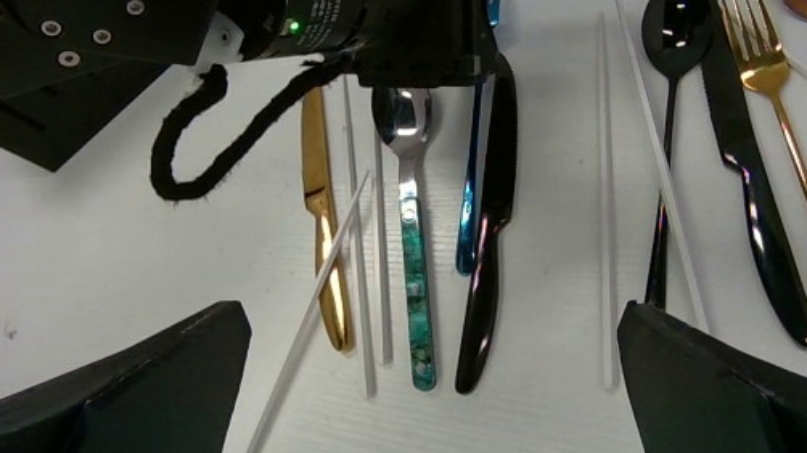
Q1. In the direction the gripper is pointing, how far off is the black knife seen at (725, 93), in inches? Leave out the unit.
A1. 7.9

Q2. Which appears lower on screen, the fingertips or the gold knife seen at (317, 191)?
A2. The fingertips

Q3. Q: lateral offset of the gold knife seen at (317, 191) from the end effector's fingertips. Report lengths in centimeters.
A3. left by 7.5

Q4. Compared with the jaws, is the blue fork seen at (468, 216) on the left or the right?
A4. right

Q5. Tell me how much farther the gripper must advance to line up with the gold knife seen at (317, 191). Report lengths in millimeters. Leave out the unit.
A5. 213

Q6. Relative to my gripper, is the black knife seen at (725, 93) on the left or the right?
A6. right

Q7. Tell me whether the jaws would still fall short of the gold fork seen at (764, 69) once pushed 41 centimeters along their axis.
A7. No

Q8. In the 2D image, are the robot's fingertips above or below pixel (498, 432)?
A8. Above

